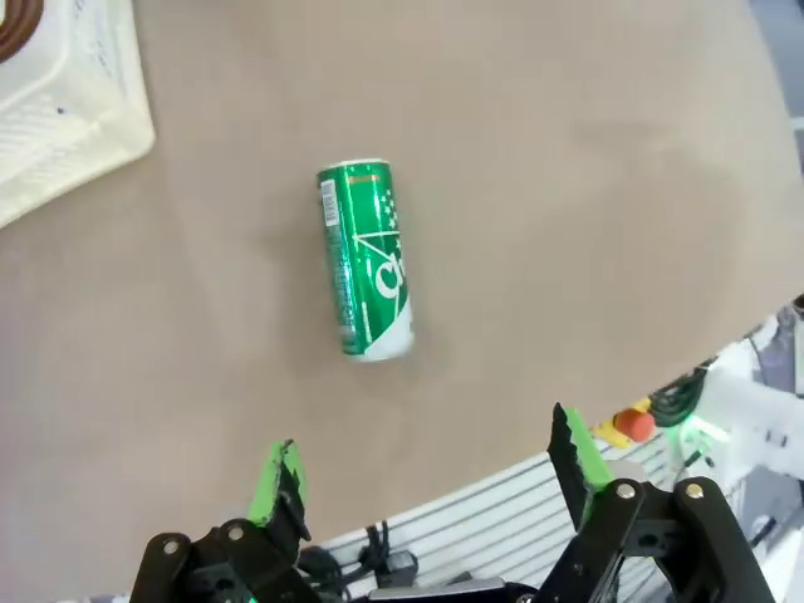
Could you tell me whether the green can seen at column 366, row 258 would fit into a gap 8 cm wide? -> Yes
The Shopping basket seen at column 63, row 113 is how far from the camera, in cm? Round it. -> 17 cm
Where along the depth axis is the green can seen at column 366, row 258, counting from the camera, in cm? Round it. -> 29 cm
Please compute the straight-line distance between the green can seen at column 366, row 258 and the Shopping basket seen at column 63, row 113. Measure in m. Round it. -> 0.21 m
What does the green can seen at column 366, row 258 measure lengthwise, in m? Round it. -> 0.13 m
